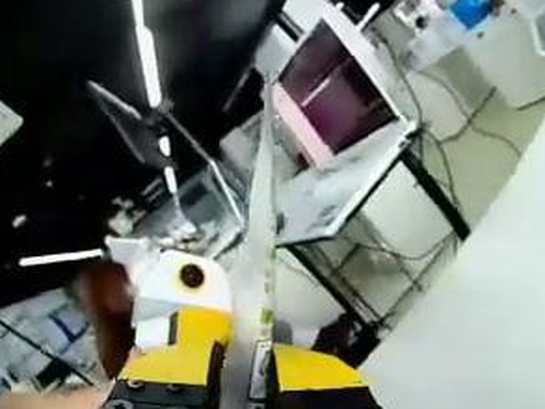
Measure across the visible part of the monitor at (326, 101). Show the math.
Real span ≈ 21.2 cm
Endpoints: (292, 57), (358, 142)
Span in the image = √((358 - 292)² + (142 - 57)²) = 108 px
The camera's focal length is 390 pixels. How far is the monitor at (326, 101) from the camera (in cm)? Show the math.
Depth = focal length · real span / span in the image = 390 · 21.2 / 108 = 76.6 cm
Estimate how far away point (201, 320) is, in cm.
19.2
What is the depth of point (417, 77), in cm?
307.5
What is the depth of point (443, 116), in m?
3.081
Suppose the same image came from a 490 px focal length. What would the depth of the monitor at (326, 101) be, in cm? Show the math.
Depth = focal length · real span / span in the image = 490 · 21.2 / 108 = 96.2 cm
